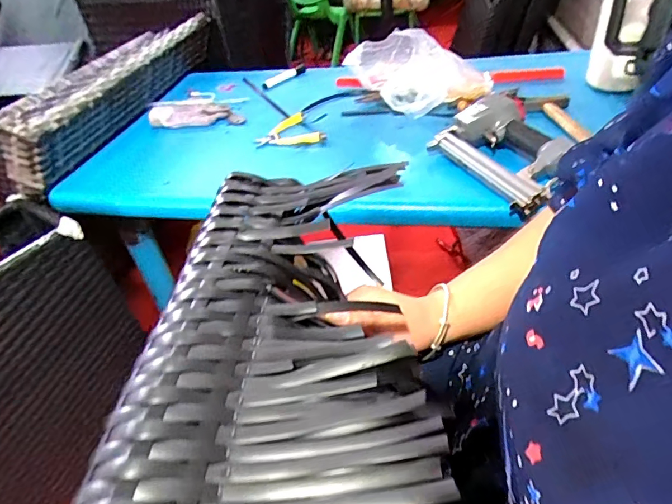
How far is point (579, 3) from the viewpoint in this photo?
1733 mm

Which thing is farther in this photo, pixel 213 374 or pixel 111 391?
pixel 111 391

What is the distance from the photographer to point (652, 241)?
0.185 meters

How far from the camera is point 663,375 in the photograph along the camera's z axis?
164 millimetres

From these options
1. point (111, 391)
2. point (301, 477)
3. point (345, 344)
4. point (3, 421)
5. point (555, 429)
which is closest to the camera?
point (555, 429)

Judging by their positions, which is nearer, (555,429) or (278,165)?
(555,429)

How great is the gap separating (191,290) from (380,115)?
0.698 m

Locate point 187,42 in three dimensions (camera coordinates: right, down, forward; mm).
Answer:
(-402, -568, 1180)

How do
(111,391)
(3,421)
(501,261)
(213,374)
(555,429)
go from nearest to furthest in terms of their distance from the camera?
1. (555,429)
2. (213,374)
3. (501,261)
4. (3,421)
5. (111,391)

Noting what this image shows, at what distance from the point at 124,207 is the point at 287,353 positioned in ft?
2.007

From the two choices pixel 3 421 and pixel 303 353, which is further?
pixel 3 421

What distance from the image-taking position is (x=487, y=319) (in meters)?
0.386

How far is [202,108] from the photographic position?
1.002m

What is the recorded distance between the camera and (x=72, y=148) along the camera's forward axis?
31.99 inches

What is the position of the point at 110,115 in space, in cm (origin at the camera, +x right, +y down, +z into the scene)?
(-47.1, -28.5, 90.9)

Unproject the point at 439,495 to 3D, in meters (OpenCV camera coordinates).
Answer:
(0.045, 0.106, 0.190)

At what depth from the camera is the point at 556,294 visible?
0.217 m

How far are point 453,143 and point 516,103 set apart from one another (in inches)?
5.34

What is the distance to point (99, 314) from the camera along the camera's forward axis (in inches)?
31.72

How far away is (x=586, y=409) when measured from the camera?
184 mm

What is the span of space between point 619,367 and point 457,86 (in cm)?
79.4

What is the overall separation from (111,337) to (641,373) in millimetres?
885

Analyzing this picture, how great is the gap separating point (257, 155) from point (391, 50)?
0.356 meters
